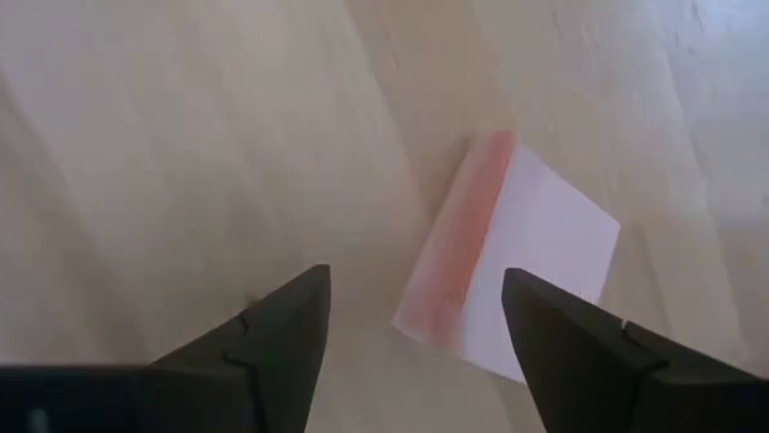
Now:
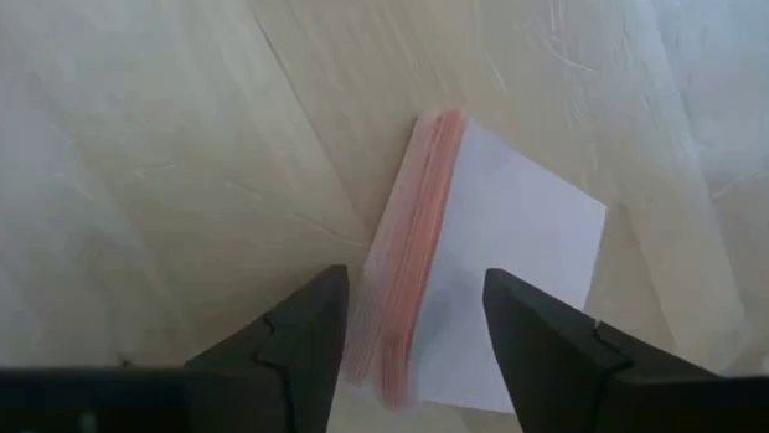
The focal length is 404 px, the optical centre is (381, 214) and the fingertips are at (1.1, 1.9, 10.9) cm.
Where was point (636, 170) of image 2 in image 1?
[649, 198]
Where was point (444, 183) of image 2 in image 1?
[494, 184]
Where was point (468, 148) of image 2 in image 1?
[515, 161]
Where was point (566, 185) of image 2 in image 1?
[590, 202]
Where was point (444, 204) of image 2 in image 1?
[494, 203]
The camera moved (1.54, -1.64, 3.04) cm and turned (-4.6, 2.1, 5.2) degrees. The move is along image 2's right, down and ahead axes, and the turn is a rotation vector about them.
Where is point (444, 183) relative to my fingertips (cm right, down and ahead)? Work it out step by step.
Match in image 1: (494, 184)
Lens distortion: small
With the camera's turn undone = (494, 184) rotated by (4.6, -2.1, -5.2) degrees = (475, 142)
Parallax in y = 142 − 183 = -41 px
Pixels from centre = 142 − 214 = -72 px
Depth = (focal length × move down − pixels from centre × move ahead) / parallax = (404 × (-1.64) − (-72) × 3.04) / (-41) = (-662.56 − (-218.88)) / (-41) = -443.68 / (-41) = 10.8 cm
Right of the camera = (x − centre x) × depth / focal length = (444 − 381) × 10.8 / 404 = 1.7 cm
Down from the camera = (y − centre y) × depth / focal length = (183 − 214) × 10.8 / 404 = -0.8 cm
Offset = (right, down, depth) − fingertips = (1.7, -0.8, 10.8) − (1.1, 1.9, 10.9) = (0.6, -2.7, -0.1) cm
Between the fingers? no
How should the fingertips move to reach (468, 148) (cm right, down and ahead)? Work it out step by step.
Match in image 1: (515, 161)
Lens distortion: small
With the camera's turn undone = (515, 161) rotated by (4.6, -2.1, -5.2) degrees = (494, 117)
Parallax in y = 117 − 148 = -31 px
Pixels from centre = 117 − 214 = -97 px
Depth = (focal length × move down − pixels from centre × move ahead) / parallax = (404 × (-1.64) − (-97) × 3.04) / (-31) = (-662.56 − (-294.88)) / (-31) = -367.68 / (-31) = 11.9 cm
Right of the camera = (x − centre x) × depth / focal length = (468 − 381) × 11.9 / 404 = 2.6 cm
Down from the camera = (y − centre y) × depth / focal length = (148 − 214) × 11.9 / 404 = -1.9 cm
Offset = (right, down, depth) − fingertips = (2.6, -1.9, 11.9) − (1.1, 1.9, 10.9) = (1.5, -3.8, 1.0) cm
Between the fingers? no
